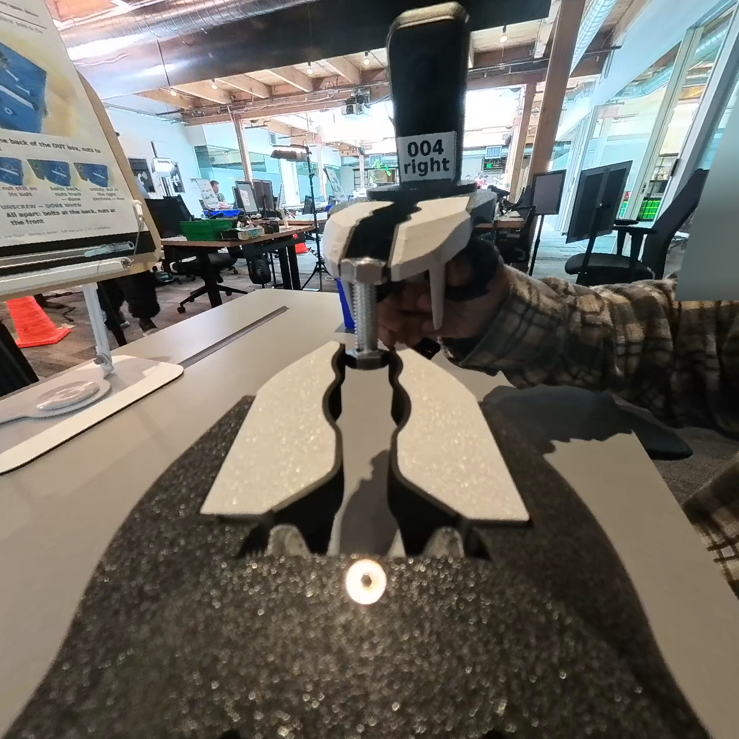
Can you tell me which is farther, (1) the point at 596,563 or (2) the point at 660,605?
(2) the point at 660,605

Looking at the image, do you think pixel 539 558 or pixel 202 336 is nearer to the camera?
pixel 539 558

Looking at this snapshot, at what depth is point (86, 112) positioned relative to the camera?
361 millimetres

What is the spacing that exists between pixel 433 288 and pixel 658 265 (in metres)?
2.555

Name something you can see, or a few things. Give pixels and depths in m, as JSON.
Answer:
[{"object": "grey table", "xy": [120, 500], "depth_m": 0.263}, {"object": "nut", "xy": [363, 353], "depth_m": 0.125}, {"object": "bolt", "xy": [365, 310], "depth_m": 0.117}]

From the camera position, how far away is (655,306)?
28.7cm

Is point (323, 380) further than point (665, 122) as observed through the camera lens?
No

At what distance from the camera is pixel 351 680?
0.040m

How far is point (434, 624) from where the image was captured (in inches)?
1.77

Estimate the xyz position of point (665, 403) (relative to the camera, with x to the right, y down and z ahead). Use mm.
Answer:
(301, 35, 315)

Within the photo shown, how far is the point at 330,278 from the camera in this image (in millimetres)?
4071

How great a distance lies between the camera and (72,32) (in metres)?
3.738

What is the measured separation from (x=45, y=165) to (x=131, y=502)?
36.2 centimetres

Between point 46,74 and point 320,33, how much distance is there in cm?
462.1

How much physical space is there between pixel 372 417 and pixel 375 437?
34mm

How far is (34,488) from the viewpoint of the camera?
0.276 meters

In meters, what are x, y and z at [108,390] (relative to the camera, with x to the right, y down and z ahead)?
(-0.346, 0.028, 0.412)

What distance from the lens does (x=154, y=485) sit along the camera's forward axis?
0.067 metres
